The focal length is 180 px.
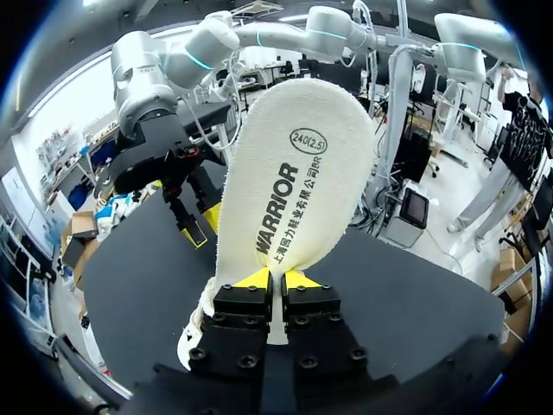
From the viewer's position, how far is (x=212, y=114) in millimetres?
1174

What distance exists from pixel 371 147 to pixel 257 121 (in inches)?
2.25

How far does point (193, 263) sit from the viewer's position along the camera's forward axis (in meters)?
0.350

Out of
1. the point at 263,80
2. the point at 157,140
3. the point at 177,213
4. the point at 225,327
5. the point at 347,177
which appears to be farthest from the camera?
the point at 263,80

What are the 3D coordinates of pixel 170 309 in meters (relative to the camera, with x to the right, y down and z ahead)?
(-0.217, 0.213, 0.276)

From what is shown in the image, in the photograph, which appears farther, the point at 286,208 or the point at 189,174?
the point at 189,174

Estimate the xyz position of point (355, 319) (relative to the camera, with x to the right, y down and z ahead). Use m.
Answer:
(0.131, 0.197, 0.245)

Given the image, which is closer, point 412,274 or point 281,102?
point 281,102

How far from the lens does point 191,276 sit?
329mm

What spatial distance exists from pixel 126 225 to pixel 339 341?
658mm

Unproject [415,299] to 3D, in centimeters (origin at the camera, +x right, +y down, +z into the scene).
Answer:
(26.2, 18.4, 24.0)

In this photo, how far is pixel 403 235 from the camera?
933 millimetres

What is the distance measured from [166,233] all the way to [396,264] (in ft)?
1.793

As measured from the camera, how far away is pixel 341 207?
3.52 inches

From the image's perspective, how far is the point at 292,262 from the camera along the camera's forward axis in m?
0.103

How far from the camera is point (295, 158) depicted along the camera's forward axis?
0.281 feet

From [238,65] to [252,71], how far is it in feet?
12.822

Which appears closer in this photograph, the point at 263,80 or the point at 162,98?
the point at 162,98

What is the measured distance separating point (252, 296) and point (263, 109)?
8.7cm

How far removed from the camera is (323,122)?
77mm

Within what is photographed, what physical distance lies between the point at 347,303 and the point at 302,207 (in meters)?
0.268

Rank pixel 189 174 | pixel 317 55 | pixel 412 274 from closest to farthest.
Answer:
pixel 189 174 → pixel 412 274 → pixel 317 55

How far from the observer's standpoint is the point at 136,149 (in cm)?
14.9
